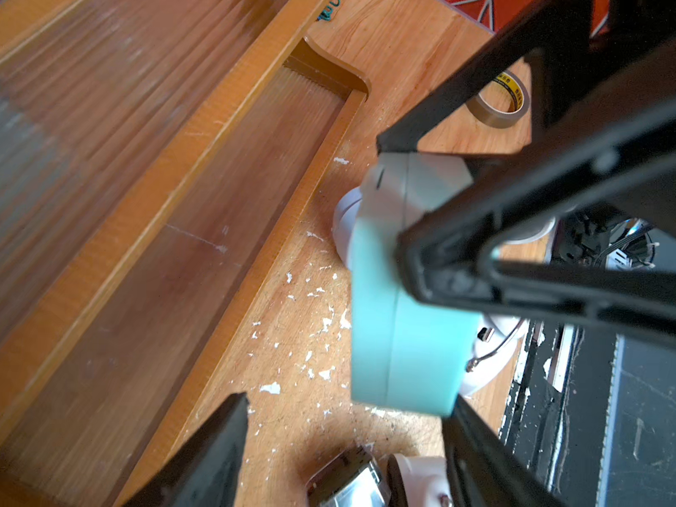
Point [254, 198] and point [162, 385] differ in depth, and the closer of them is point [162, 385].
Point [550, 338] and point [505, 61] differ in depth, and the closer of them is point [505, 61].
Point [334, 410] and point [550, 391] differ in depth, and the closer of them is point [334, 410].
